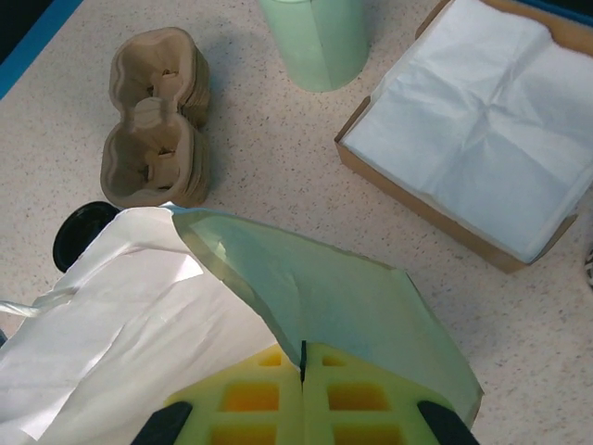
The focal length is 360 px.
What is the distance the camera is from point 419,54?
37.4 cm

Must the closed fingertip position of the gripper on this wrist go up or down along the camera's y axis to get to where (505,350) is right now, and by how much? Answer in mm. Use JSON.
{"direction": "down", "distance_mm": 79}

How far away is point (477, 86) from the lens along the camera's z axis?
34.9 centimetres

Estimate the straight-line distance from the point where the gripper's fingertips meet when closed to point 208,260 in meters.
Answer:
0.04

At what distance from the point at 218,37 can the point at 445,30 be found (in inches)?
11.98

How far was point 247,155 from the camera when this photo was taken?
1.469 feet

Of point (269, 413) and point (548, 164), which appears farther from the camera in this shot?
point (548, 164)

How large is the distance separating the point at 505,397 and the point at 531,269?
0.389 feet

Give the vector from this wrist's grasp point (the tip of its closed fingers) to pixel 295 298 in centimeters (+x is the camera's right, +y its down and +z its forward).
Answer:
(-0.2, -1.4, 0.9)

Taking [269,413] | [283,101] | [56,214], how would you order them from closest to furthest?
[269,413]
[283,101]
[56,214]

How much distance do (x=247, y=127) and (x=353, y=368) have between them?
41.9 cm

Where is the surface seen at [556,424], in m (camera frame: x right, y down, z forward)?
(0.220, 0.169, 0.306)

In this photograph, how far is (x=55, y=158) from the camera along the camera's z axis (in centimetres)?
53.1

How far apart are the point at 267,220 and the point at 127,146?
178 mm

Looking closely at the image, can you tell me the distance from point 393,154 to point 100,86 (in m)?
0.46

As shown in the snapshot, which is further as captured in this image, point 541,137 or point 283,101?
point 283,101

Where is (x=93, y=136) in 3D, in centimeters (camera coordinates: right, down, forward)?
(-29.7, -13.0, 52.3)

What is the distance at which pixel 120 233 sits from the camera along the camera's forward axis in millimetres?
110

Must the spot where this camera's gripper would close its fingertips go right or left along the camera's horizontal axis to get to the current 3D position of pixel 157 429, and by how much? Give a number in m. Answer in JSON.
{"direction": "left", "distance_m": 0.023}

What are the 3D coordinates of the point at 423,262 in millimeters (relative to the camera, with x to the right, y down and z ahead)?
(127, 37, 365)

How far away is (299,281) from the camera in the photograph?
109 millimetres

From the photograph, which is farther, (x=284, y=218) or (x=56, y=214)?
(x=56, y=214)

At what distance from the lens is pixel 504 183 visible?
0.32 metres

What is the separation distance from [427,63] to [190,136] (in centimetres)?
25.6

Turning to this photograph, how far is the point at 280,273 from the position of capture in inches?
4.11

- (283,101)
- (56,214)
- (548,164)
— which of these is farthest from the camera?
(56,214)

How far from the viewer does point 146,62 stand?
0.44 m
